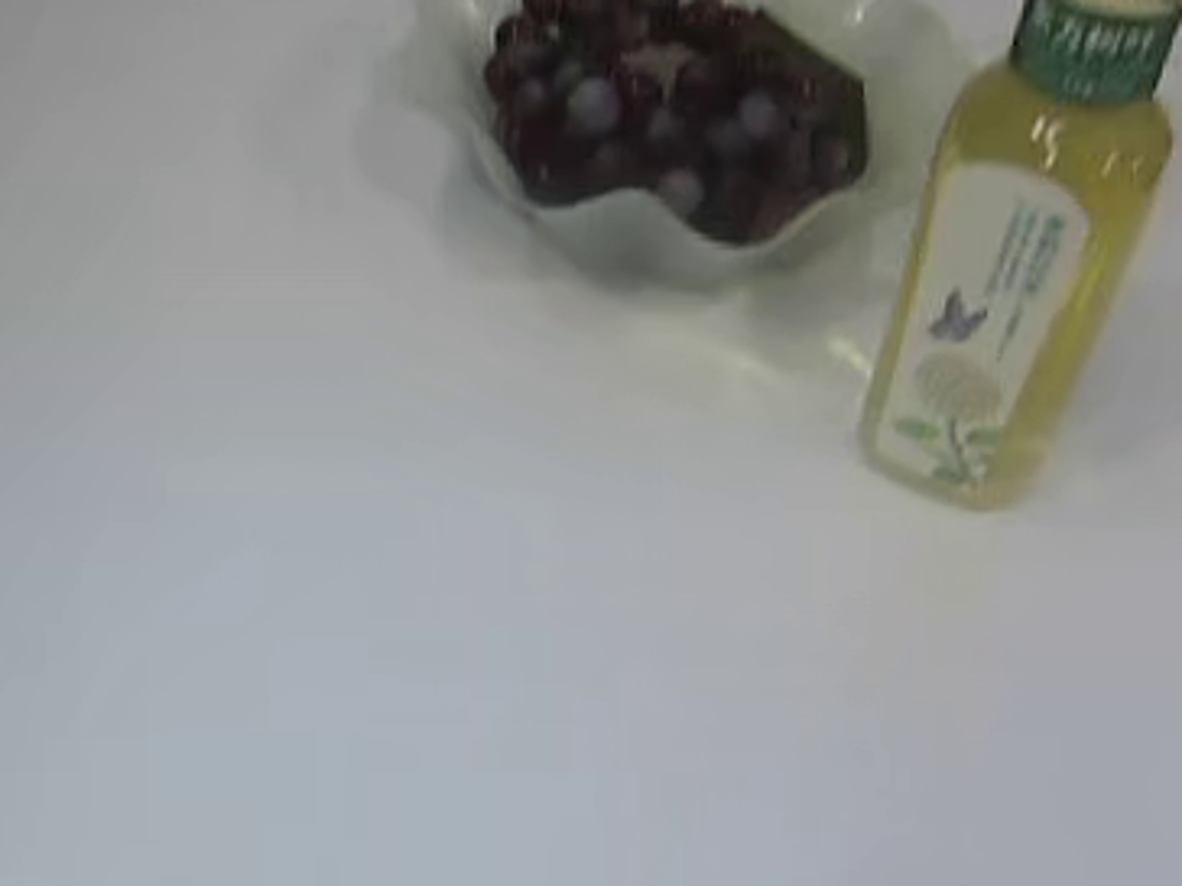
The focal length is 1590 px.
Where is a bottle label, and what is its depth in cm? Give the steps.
Position in the image: (1005, 248)
Edges: (911, 306), (1043, 343)
Size in the image = √((1043 − 911)² + (343 − 306)²) = 137 px
Actual size ≈ 3.8 cm
Distance = focal length × actual size / size in the image = 1590 × 3.8 / 137 = 44.1 cm
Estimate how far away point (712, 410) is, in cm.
51.9
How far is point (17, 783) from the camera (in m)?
0.425
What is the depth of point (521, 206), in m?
0.536
